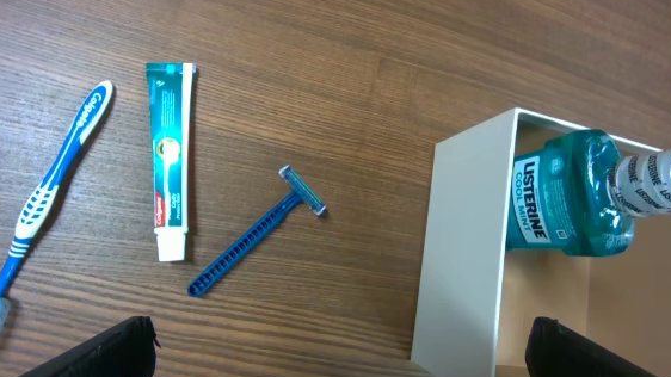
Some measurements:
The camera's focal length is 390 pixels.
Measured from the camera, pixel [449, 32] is 14.3 in away.
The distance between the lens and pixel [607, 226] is 8.2 in.
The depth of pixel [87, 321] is 10.0 in.
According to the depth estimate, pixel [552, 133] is 10.5 in from the camera.
